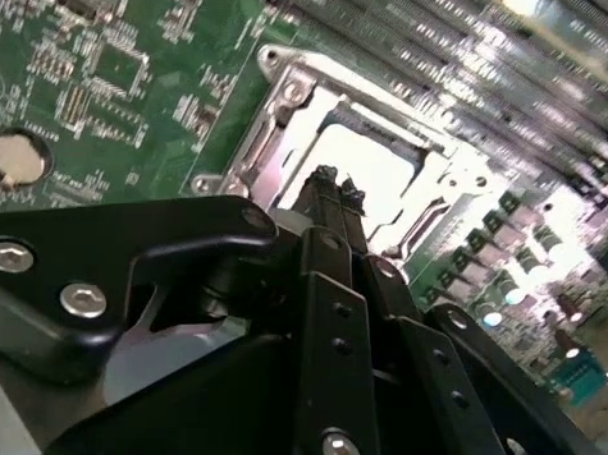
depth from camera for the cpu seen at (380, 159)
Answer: 188 millimetres
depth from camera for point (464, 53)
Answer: 176 millimetres
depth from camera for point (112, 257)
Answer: 81 millimetres
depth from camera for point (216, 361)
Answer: 77 millimetres
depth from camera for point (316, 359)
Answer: 76 millimetres
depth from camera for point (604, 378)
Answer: 241 millimetres
